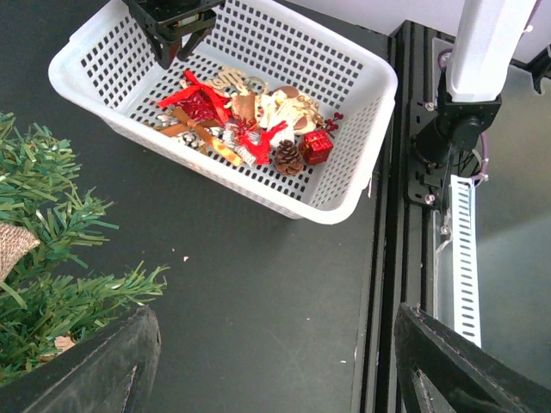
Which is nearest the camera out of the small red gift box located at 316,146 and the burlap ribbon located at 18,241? The burlap ribbon
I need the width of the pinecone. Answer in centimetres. 4 cm
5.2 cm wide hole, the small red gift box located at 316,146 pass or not Yep
